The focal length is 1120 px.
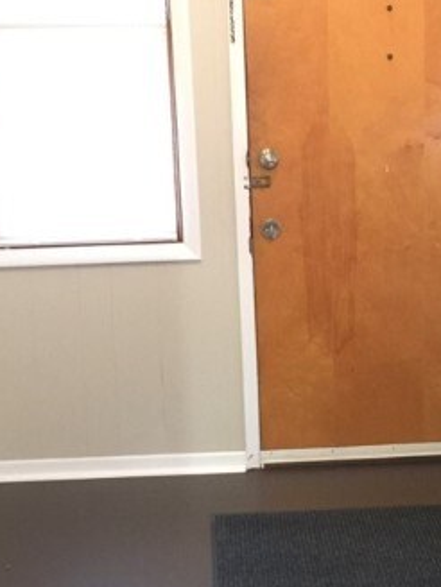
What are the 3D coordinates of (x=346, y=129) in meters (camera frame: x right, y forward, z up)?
(0.43, 3.77, 0.55)

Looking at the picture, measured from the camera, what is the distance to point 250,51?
3.72 meters

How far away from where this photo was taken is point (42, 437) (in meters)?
4.00

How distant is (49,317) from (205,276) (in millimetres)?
550

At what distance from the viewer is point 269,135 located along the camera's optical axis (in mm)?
3778

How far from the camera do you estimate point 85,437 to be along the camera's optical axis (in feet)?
13.1

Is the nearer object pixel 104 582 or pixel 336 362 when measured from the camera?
pixel 104 582

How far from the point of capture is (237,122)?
3764 mm

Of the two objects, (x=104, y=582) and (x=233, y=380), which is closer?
(x=104, y=582)

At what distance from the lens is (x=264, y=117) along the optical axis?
3.77 m

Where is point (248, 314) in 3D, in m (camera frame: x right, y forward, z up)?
(0.10, 3.91, -0.07)

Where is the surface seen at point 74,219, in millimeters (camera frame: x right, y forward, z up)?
(-489, 3850, 251)

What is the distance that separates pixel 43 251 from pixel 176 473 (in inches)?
36.0

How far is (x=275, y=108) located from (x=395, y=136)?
419 millimetres

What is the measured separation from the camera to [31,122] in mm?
3781

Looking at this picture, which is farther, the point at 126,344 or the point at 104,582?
the point at 126,344

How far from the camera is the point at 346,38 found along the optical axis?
3702mm

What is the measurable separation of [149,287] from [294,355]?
0.56 metres

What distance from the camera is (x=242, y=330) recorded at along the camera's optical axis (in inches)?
155

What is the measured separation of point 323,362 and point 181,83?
1.08 m

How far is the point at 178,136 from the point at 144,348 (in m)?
0.74
